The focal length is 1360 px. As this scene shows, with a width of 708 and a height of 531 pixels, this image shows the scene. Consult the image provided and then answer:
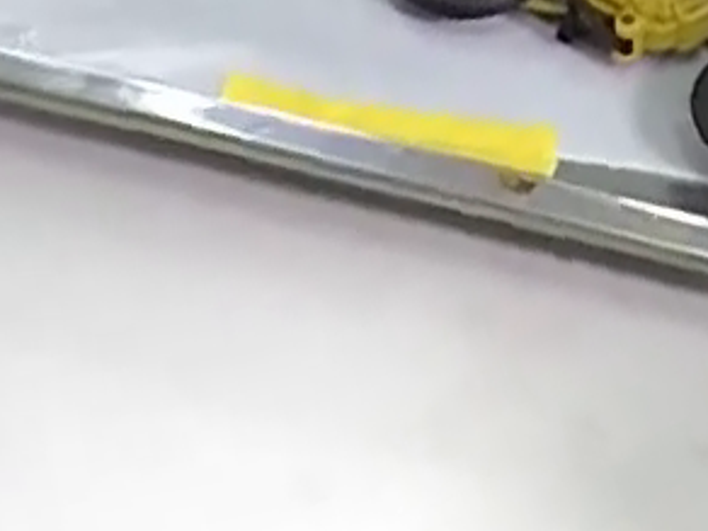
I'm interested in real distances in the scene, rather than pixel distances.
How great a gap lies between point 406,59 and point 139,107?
0.07m

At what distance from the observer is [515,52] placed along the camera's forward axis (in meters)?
0.33

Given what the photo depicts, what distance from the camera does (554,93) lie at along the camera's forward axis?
1.067 feet

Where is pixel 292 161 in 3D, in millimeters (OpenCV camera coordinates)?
(-13, -22, 284)

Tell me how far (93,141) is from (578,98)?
0.11m

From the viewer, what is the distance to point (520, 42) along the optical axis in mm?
327

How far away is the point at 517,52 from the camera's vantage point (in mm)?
327

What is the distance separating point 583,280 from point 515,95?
0.219 feet

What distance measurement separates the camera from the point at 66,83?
289 millimetres

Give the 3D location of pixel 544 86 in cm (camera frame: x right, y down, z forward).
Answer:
(4.6, -4.3, 32.6)

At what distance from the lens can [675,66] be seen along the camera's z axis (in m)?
0.31

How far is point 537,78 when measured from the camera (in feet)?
1.07

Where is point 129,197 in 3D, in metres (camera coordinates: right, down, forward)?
(-0.051, -0.015, 0.311)

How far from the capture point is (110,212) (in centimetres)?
31.4

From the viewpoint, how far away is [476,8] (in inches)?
12.89
